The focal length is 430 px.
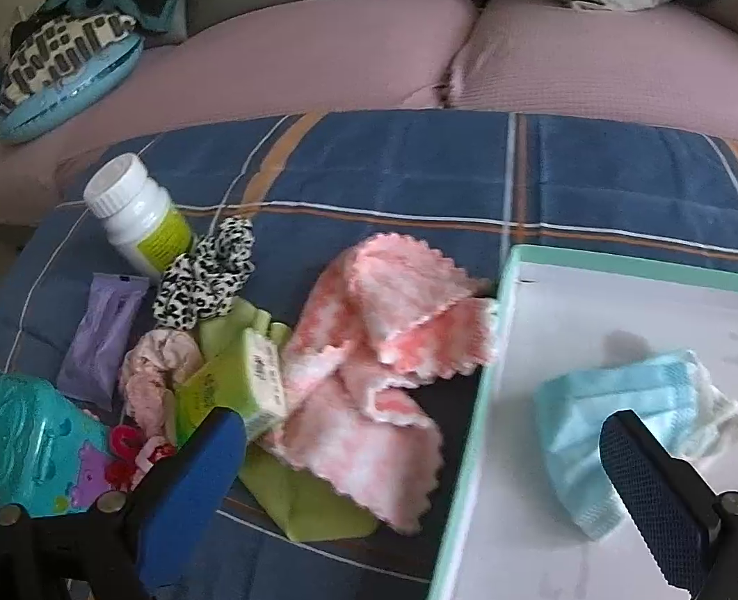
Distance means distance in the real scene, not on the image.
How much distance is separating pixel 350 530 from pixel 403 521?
0.096 feet

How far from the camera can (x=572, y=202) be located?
0.862 ft

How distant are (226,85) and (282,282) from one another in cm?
41.7

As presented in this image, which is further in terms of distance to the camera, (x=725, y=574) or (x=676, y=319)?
(x=676, y=319)

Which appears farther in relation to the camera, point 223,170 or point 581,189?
point 223,170

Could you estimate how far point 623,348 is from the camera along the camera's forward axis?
19.7 cm

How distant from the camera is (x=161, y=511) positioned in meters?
0.070

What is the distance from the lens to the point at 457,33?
58.7cm

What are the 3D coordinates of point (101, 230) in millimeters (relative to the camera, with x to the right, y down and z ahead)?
(-271, -66, 367)

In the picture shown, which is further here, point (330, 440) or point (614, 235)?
point (614, 235)

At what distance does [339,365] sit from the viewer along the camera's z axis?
20.5cm

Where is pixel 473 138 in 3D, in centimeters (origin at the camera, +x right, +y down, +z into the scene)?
(8.4, -13.3, 32.8)

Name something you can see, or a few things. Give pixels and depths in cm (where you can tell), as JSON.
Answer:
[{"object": "green pouch", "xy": [307, 504], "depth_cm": 18.9}, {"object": "teal case", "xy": [30, 446]}, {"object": "pink cloth", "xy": [371, 352], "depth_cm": 20.4}, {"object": "small box", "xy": [261, 376], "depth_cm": 18.7}]

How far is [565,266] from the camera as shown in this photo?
21.5cm

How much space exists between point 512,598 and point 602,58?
52.4cm

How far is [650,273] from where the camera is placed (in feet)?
0.641

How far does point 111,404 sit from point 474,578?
0.249 m

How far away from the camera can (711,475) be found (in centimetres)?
14.5
